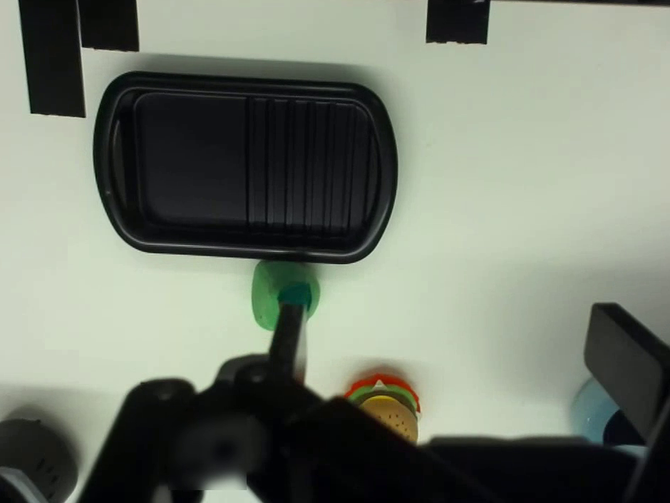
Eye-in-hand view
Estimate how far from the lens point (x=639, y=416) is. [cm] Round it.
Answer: 13 centimetres.
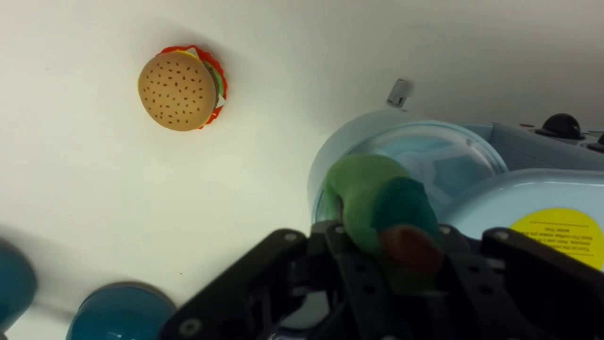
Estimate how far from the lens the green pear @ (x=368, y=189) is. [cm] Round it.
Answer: 14 centimetres.
